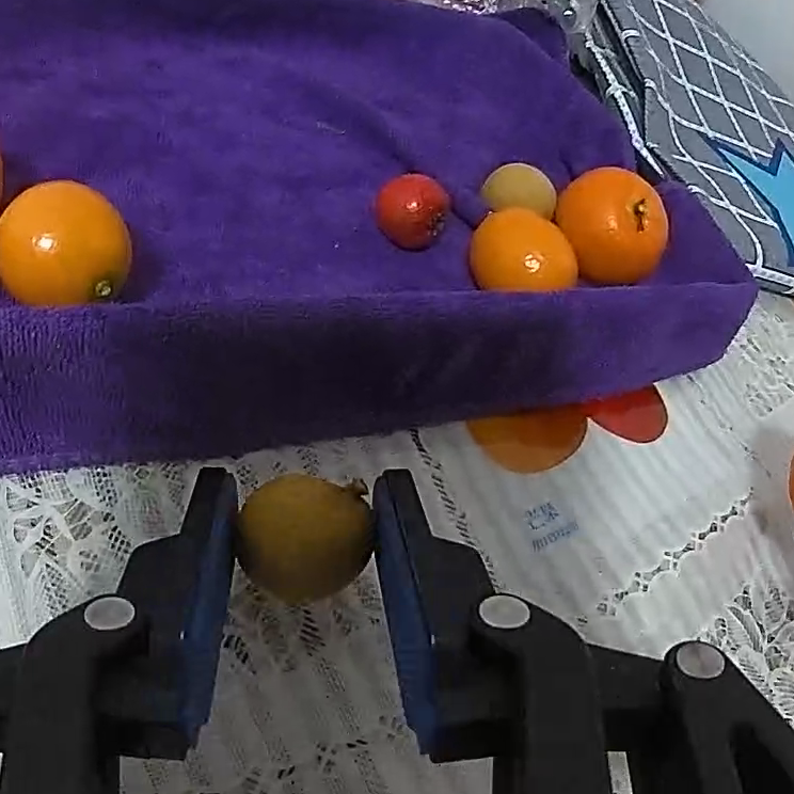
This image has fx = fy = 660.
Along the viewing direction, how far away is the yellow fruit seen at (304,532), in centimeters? 10.8 centimeters
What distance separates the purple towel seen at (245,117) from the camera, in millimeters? 242 millimeters
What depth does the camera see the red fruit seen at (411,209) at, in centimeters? 19.8 centimeters
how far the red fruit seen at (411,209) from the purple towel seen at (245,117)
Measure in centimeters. 8.3 centimeters
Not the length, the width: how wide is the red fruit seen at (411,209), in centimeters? 2.2 centimeters
